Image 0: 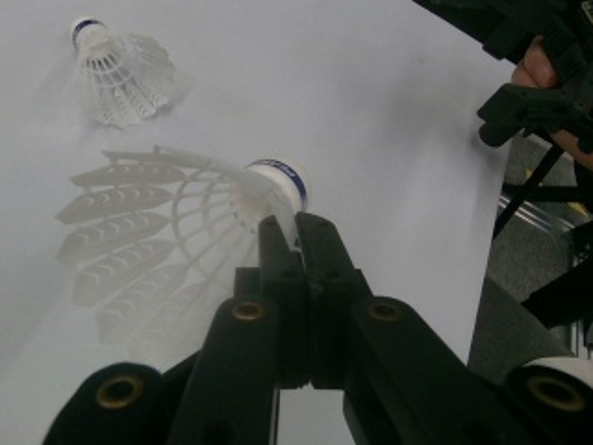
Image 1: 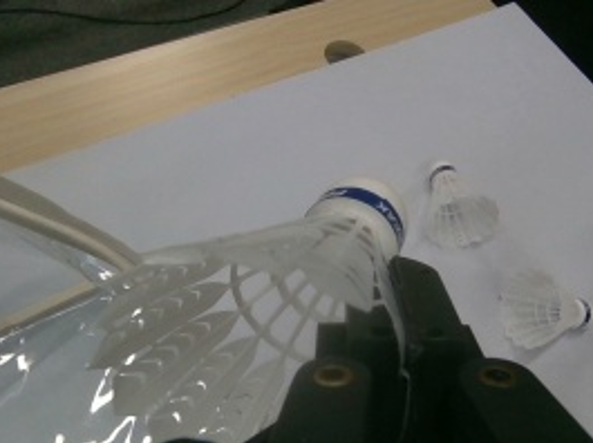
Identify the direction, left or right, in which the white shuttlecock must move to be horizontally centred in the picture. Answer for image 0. right
